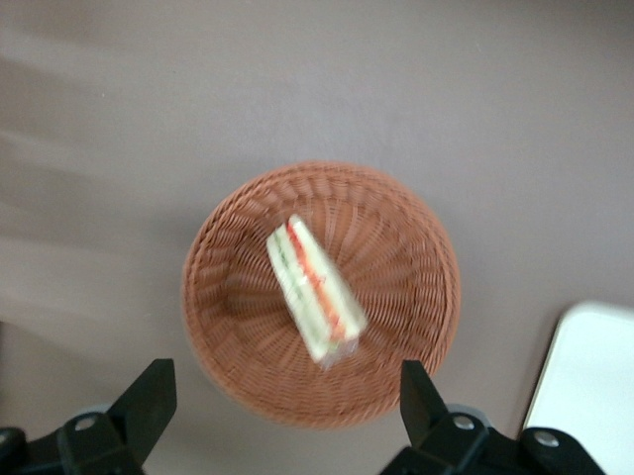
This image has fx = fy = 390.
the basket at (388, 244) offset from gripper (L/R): Right by 9 cm
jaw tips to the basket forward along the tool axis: 28 cm
